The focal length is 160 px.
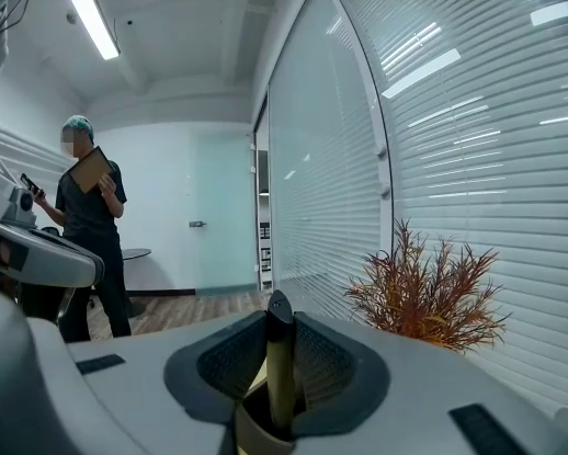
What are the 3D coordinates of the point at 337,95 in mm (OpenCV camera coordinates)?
(191, -477, 495)

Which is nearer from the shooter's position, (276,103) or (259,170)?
(276,103)

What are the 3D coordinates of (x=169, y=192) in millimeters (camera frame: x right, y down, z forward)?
(-1602, -500, 2031)

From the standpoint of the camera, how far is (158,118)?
1.903 m

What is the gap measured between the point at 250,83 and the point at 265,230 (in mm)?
2467

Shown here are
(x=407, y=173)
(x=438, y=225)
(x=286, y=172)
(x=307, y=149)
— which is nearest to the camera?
(x=438, y=225)

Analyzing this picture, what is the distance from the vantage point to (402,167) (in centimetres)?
30.8

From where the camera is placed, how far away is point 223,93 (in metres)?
2.137

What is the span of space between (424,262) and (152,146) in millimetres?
3021

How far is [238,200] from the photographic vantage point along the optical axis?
2.297 m

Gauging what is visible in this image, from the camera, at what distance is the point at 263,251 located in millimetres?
2481

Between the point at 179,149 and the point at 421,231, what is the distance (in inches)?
107.92

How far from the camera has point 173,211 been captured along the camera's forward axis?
2.061m

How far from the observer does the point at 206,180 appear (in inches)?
85.23

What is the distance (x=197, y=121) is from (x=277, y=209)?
2.087 m

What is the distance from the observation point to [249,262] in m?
2.375

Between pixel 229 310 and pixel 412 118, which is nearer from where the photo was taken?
pixel 412 118

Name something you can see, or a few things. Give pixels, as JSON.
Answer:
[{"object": "remote", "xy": [279, 361]}]
